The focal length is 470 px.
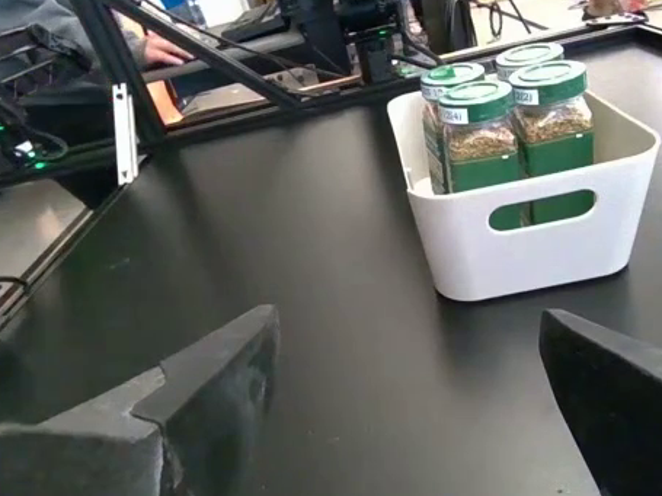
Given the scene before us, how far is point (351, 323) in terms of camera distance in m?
0.308

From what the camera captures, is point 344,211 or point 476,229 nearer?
point 476,229

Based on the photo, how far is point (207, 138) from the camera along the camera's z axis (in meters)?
0.758

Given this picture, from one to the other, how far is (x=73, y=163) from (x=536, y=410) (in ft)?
2.653

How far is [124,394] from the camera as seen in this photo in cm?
6.8

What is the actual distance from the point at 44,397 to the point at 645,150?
1.325ft

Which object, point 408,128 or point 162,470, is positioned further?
point 408,128

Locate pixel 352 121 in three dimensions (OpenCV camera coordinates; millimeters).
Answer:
(30, -170, 633)

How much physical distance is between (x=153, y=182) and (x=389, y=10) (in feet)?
1.271

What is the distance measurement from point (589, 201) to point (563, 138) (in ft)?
0.154

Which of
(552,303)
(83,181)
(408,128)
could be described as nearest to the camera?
(552,303)

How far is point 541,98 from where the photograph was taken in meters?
0.269

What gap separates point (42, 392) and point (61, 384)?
1.3 cm

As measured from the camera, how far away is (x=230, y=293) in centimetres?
37.4

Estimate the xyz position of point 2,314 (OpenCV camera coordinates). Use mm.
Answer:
(-295, 60, 444)

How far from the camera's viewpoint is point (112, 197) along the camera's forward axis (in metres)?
0.627

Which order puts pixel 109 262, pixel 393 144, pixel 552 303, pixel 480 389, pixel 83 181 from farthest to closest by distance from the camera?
1. pixel 83 181
2. pixel 393 144
3. pixel 109 262
4. pixel 552 303
5. pixel 480 389

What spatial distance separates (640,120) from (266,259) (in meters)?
0.379

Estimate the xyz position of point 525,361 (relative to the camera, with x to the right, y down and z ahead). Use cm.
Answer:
(10.5, 6.1, 24.6)

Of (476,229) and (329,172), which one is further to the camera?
(329,172)

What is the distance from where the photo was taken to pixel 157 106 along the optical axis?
0.806m

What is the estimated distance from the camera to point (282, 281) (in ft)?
1.209

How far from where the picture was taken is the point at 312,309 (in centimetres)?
33.0
